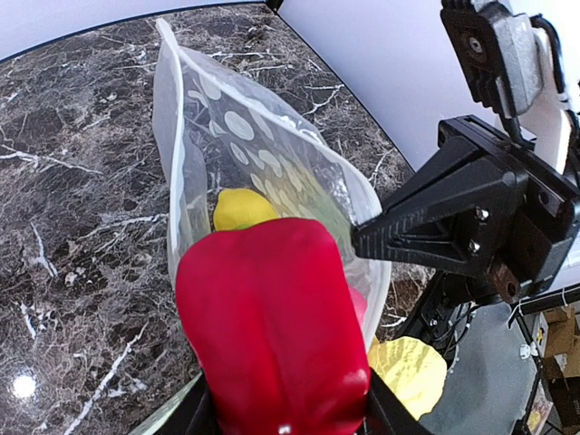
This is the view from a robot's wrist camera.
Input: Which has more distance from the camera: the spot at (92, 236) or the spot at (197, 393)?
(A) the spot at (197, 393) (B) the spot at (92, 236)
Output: B
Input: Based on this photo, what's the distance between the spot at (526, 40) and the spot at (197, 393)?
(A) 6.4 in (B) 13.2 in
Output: A
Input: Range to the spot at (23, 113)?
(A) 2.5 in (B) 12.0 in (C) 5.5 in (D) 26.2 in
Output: B
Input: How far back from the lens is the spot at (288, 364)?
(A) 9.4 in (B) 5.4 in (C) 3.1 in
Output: C
